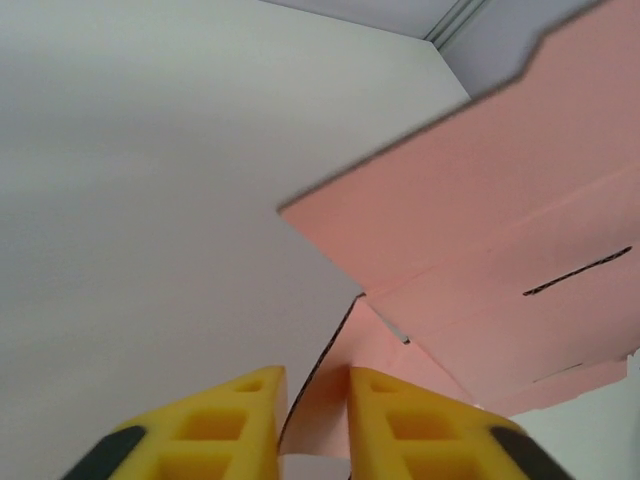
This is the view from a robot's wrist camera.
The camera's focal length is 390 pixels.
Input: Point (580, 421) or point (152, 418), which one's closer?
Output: Point (152, 418).
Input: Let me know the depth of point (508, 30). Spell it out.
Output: Seventy-one centimetres.
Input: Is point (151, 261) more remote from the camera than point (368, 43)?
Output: No.
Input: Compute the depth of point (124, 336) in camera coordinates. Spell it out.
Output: Twenty-two centimetres.
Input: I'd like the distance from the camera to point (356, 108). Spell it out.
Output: Forty-nine centimetres.
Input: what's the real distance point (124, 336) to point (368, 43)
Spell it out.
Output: Fifty-six centimetres.
